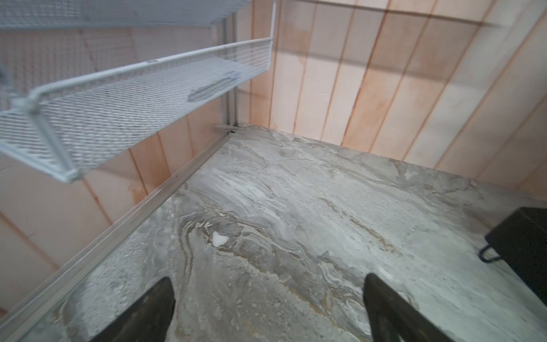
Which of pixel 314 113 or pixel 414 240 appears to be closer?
pixel 414 240

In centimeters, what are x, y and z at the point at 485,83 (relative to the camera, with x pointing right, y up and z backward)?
(37.4, 14.9, -33.0)

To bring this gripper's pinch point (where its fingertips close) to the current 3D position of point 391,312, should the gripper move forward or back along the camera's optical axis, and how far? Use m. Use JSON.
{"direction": "back", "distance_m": 0.022}

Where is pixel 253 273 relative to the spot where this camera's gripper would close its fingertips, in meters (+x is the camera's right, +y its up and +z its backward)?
(-0.016, -0.049, -0.117)

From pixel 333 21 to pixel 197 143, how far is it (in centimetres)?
34.4

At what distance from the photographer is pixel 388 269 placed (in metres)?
0.228

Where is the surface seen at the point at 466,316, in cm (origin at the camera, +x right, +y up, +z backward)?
(20.4, -13.4, -19.7)

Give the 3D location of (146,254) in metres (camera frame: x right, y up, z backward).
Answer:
(-0.138, -0.083, -0.218)

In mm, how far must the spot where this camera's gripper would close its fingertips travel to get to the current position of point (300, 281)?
134

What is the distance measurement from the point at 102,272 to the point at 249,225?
0.161 metres

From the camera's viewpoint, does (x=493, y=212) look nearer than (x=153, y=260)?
No

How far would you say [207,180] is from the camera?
31.0cm

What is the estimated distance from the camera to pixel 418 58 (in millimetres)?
343

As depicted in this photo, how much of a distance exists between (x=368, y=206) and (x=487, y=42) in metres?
0.310

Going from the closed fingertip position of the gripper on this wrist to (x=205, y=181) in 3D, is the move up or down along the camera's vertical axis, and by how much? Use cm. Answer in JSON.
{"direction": "up", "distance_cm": 4.3}

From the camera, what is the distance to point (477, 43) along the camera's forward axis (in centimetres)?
31.0

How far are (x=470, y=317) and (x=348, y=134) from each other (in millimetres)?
338

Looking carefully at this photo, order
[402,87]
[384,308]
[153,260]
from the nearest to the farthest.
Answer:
[384,308]
[153,260]
[402,87]

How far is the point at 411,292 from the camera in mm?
210

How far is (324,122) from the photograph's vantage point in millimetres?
452

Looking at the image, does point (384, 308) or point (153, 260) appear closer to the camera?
point (384, 308)

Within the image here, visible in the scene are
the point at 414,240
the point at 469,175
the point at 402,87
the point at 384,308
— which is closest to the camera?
the point at 384,308

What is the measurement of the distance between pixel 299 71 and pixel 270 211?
30.0 centimetres

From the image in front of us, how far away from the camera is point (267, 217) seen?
268 millimetres

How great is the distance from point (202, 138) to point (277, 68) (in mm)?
221

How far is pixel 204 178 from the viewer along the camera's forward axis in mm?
313

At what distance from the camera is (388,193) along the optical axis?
1.074 ft
